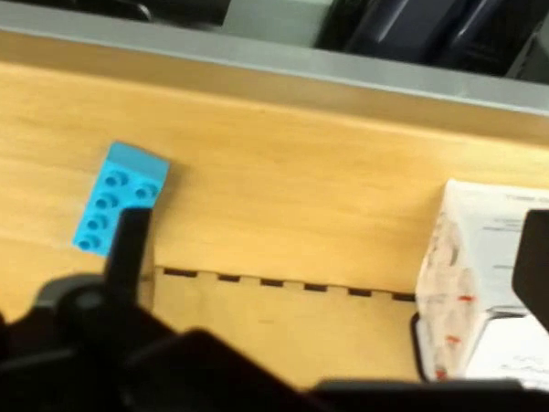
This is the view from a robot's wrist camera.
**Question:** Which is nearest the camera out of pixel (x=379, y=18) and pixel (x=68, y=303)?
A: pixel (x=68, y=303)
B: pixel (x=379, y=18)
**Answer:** A: pixel (x=68, y=303)

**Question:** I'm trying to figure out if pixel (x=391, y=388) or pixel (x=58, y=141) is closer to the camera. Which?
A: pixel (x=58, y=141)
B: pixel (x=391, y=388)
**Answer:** B: pixel (x=391, y=388)

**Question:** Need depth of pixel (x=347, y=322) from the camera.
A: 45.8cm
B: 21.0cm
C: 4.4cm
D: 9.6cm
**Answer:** A: 45.8cm

